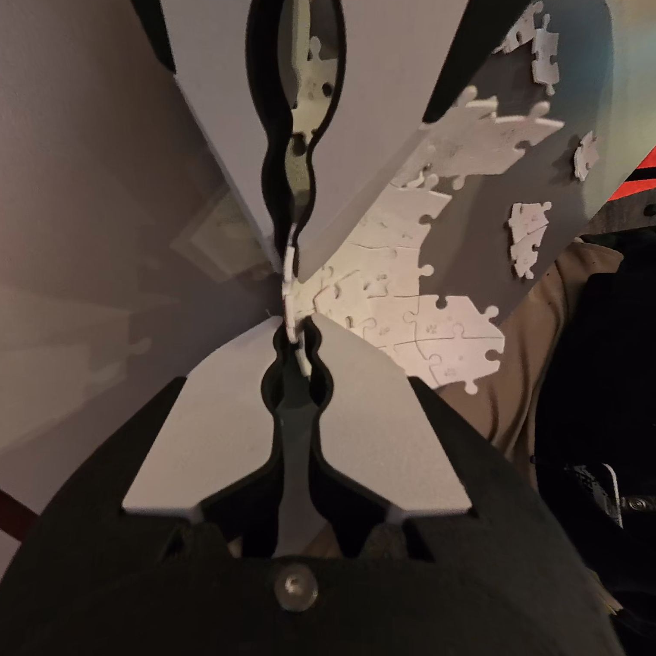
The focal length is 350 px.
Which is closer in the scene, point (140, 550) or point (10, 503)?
point (140, 550)

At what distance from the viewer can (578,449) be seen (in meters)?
0.31

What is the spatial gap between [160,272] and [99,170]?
35 millimetres

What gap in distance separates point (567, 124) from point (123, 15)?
28.5cm

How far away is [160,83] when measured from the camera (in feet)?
0.38

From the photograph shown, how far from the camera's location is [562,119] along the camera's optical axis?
265 millimetres

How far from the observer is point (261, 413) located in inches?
3.16

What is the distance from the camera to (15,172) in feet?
0.31

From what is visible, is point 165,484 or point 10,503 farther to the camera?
point 10,503

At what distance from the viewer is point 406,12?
0.214ft

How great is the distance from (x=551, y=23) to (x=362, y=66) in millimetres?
254

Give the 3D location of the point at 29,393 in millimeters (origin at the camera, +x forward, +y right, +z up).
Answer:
(101, -95, -21)

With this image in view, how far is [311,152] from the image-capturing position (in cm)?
8.7

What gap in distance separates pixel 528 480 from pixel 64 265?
1.409ft

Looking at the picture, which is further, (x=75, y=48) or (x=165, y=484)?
(x=75, y=48)

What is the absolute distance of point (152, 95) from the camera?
114 millimetres

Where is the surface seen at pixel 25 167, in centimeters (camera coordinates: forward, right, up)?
(9.6, -8.9, 4.6)

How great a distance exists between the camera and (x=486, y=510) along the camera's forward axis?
0.06m

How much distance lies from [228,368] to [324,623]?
0.210ft

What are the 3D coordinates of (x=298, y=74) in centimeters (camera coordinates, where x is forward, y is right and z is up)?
(13.8, -1.3, 9.5)

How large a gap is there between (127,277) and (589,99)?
1.116 ft
